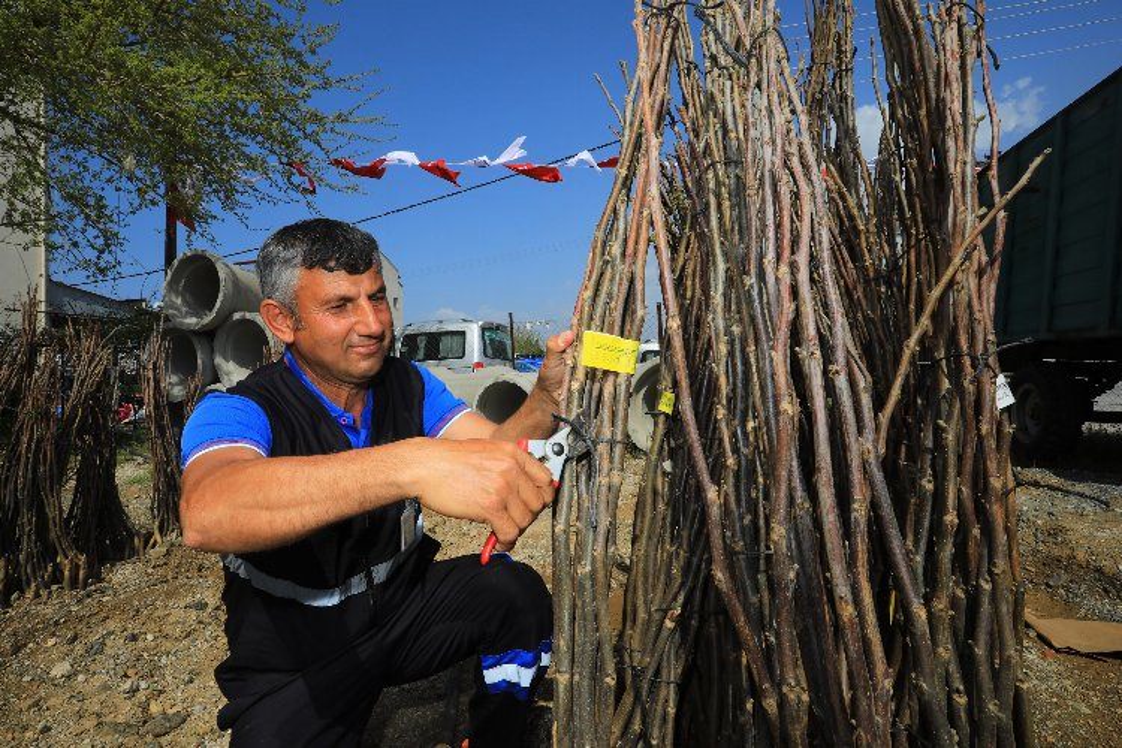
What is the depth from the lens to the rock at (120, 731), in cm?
244.9
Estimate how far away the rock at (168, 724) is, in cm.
246.9
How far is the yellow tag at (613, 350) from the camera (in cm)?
142.4
